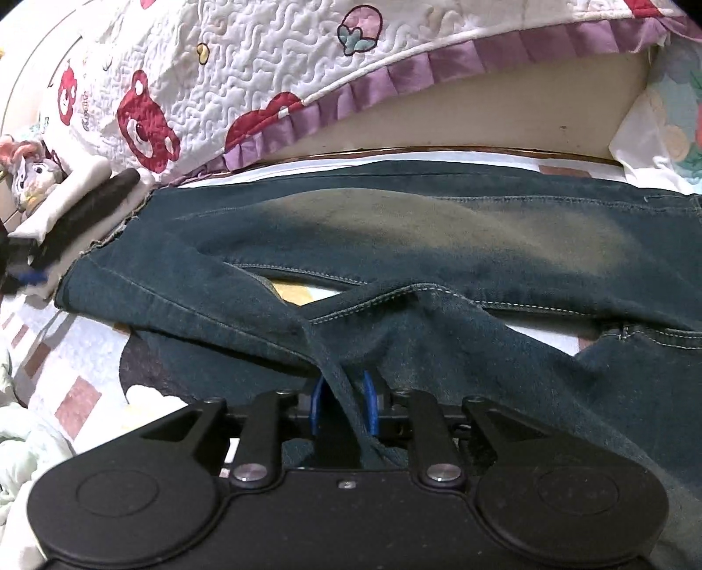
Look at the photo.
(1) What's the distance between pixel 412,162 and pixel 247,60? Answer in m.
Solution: 0.32
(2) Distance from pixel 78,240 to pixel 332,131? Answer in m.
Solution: 0.52
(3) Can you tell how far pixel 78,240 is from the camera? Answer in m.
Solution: 0.48
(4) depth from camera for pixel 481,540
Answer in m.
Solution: 0.04
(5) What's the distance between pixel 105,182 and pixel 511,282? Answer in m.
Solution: 0.74
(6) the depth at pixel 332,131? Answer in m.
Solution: 0.44
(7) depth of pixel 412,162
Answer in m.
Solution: 0.32
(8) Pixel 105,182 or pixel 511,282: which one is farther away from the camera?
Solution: pixel 105,182
